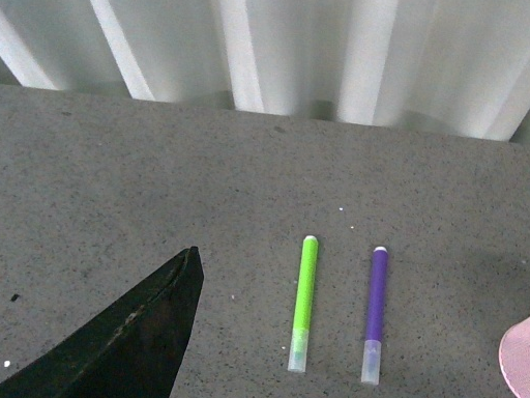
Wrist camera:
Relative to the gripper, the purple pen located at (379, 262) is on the right.
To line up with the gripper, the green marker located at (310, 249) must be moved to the right in this image.
